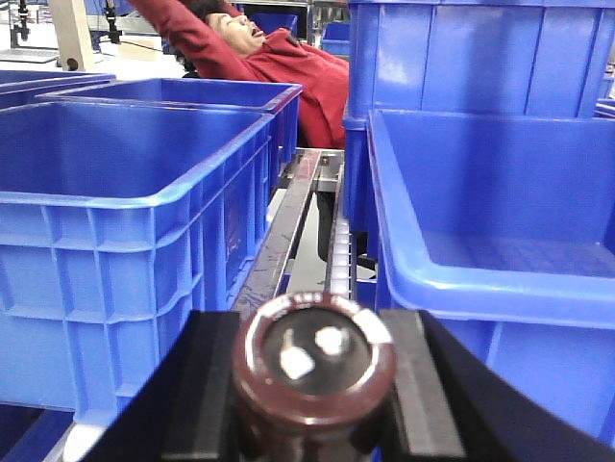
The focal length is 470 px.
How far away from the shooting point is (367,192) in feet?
2.177

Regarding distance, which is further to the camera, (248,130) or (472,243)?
(472,243)

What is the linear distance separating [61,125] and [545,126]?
0.636 metres

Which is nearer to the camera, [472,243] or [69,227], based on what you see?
[69,227]

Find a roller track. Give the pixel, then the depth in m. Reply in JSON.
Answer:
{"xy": [336, 232], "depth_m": 0.718}

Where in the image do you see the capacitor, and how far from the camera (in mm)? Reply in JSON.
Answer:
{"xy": [314, 359], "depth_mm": 86}

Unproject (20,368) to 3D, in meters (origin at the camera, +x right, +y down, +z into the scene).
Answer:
(-0.186, 0.101, 0.311)

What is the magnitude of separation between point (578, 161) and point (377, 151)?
0.330 m

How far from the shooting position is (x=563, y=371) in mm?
207

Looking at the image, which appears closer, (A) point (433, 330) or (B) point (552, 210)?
(A) point (433, 330)

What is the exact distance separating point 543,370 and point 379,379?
159mm

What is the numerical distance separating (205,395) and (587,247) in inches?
25.34

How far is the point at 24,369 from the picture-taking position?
0.311m

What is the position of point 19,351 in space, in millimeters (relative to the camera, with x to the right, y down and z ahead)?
(-184, 89, 307)

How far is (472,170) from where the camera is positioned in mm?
616

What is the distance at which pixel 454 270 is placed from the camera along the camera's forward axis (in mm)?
197

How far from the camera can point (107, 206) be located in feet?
0.872

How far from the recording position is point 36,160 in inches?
24.68

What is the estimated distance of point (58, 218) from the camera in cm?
27.5
